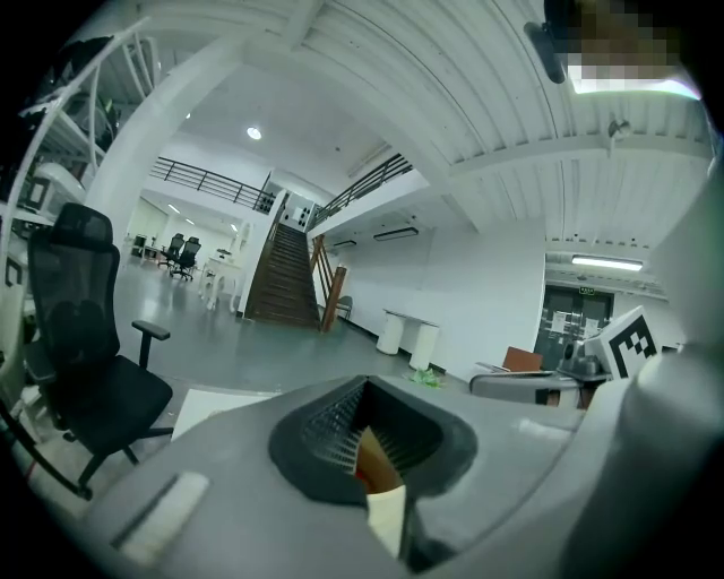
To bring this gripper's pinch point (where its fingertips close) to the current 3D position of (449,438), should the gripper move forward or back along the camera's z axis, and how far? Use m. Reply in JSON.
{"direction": "back", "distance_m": 0.064}

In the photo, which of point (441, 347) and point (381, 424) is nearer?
point (381, 424)

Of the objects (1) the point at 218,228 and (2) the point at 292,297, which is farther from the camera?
(1) the point at 218,228

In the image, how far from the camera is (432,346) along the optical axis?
2.326m

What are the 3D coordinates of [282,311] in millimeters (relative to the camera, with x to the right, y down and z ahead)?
(-1421, 342, 2796)

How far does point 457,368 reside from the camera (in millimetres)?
2172

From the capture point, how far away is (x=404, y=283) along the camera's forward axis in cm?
325.5

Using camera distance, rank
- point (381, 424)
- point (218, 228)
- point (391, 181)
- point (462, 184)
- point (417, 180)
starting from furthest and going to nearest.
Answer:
point (218, 228)
point (391, 181)
point (417, 180)
point (462, 184)
point (381, 424)

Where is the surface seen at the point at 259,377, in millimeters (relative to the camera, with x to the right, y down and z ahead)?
(-834, 683, 1160)

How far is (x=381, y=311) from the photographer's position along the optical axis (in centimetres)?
351.6

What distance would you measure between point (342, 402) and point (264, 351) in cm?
193.2

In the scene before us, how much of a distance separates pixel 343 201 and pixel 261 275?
280.2 cm

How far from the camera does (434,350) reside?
2.507 metres

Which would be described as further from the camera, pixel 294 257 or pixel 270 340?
pixel 294 257

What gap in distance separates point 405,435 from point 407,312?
3096 millimetres

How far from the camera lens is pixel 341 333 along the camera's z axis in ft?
10.698

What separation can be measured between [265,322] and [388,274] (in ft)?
8.285

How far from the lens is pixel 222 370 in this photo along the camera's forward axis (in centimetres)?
103.5

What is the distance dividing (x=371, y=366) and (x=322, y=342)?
0.850 metres

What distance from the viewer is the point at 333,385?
9.6 cm

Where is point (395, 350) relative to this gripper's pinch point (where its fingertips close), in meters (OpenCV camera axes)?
(0.514, 0.915, 2.623)

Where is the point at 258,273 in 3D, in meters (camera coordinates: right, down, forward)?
(-1.598, -0.287, 2.344)

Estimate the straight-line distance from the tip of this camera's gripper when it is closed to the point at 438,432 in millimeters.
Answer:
61

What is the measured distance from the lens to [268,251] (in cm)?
241.9

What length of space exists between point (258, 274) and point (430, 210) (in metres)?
2.911

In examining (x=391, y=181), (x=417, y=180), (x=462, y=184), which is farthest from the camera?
(x=391, y=181)

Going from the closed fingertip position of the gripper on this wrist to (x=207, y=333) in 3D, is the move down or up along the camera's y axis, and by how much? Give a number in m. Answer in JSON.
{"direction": "down", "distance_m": 0.391}
